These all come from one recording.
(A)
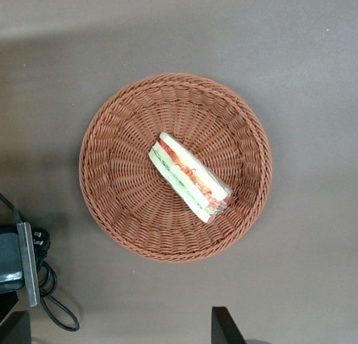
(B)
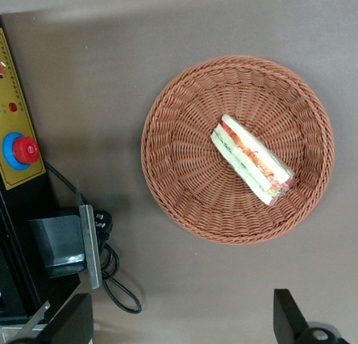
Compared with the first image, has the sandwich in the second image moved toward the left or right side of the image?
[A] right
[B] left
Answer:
[A]
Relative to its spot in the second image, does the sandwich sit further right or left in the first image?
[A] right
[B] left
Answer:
[B]
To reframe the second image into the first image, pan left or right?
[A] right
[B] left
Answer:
[A]
